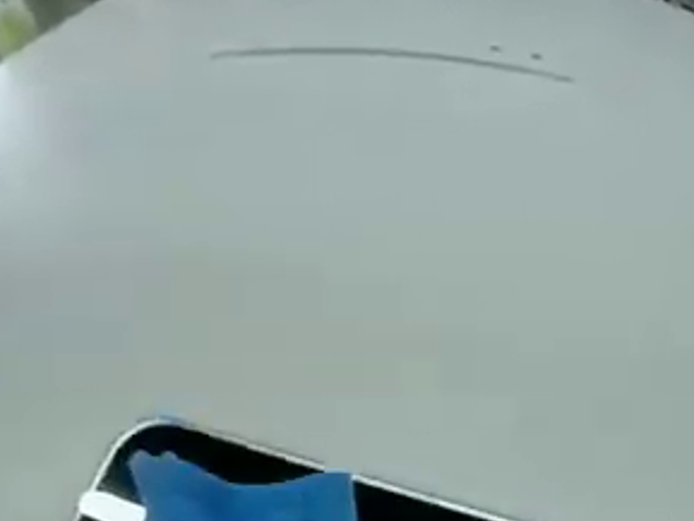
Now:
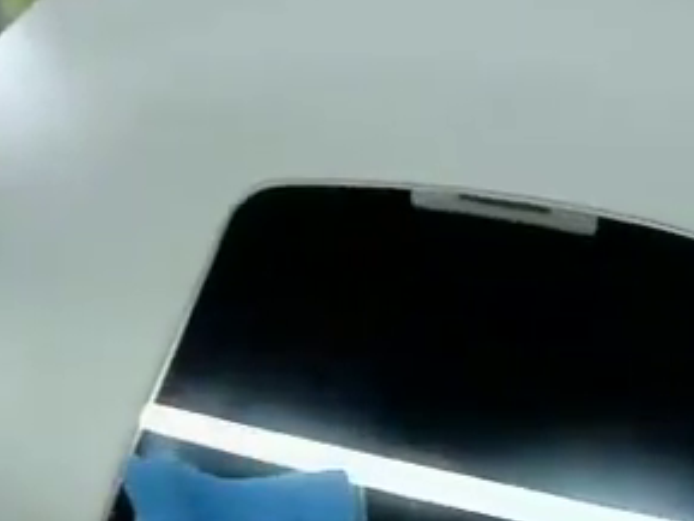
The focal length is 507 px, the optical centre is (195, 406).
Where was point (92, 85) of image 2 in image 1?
[20, 193]
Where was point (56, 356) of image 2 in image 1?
out of view
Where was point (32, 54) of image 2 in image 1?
out of view
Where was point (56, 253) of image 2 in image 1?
out of view
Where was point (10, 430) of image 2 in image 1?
out of view
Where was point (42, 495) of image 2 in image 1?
out of view
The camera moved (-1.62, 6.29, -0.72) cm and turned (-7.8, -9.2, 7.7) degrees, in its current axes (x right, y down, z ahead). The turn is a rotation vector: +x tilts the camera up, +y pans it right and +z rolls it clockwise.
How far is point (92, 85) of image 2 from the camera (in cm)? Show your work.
In image 1: (20, 193)
Lens distortion: too large to triangulate
Depth by eye ≈ 31.7 cm
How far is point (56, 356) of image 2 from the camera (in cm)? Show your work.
In image 1: out of view, so can't triangulate
Depth by eye ≈ 21.7 cm
